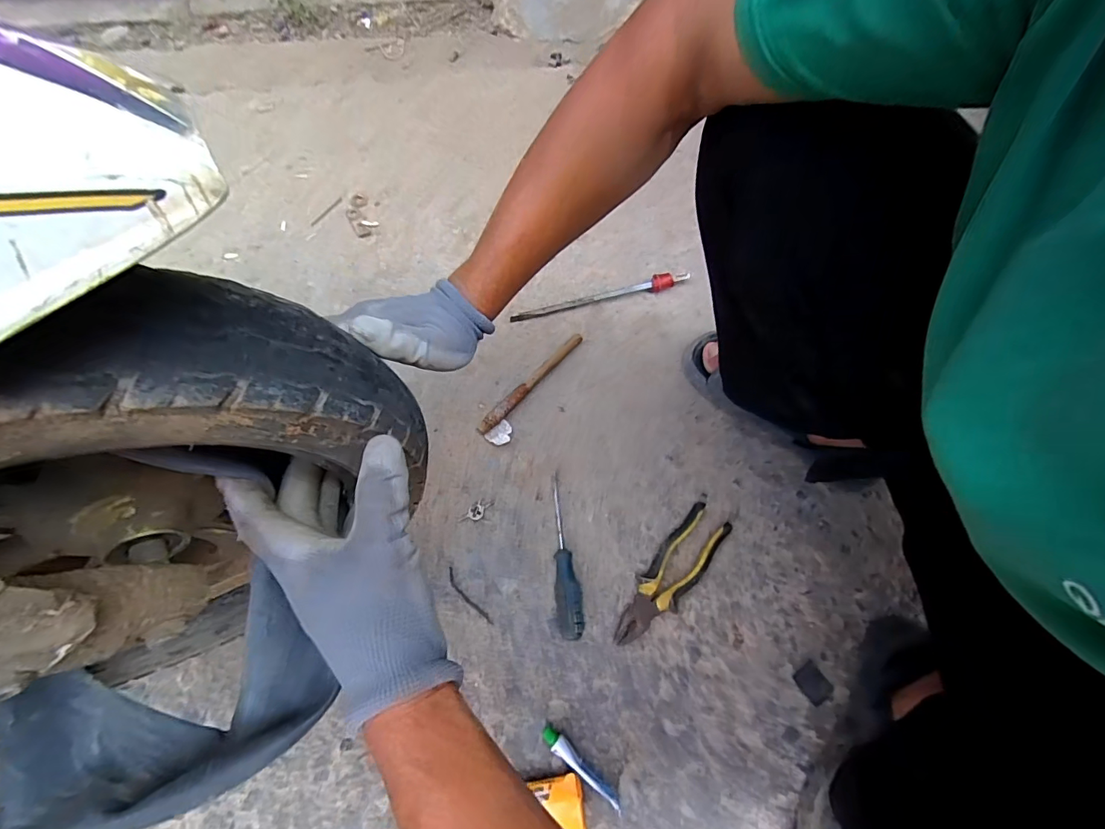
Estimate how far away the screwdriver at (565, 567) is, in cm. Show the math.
Edges: (558, 480), (565, 639)
Physical size parallel to the image plane ≈ 18.8 cm
Apparent size = √((565 - 558)² + (639 - 480)²) = 159 px
Focal length ≈ 470 px
Depth = focal length × physical size / apparent size = 470 × 18.8 / 159 = 55.6 cm
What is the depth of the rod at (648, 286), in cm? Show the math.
Edges: (514, 321), (689, 273)
Physical size parallel to the image plane ≈ 26.6 cm
Apparent size = √((689 - 514)² + (321 - 273)²) = 181 px
Depth = focal length × physical size / apparent size = 470 × 26.6 / 181 = 69.1 cm
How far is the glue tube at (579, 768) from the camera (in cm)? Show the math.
Edges: (542, 729), (619, 801)
Physical size parallel to the image plane ≈ 10.6 cm
Apparent size = √((619 - 542)² + (801 - 729)²) = 105 px
Depth = focal length × physical size / apparent size = 470 × 10.6 / 105 = 47.4 cm
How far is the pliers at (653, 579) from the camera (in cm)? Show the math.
Edges: (705, 508), (615, 630)
Physical size parallel to the image plane ≈ 17.6 cm
Apparent size = √((705 - 615)² + (630 - 508)²) = 152 px
Depth = focal length × physical size / apparent size = 470 × 17.6 / 152 = 54.4 cm
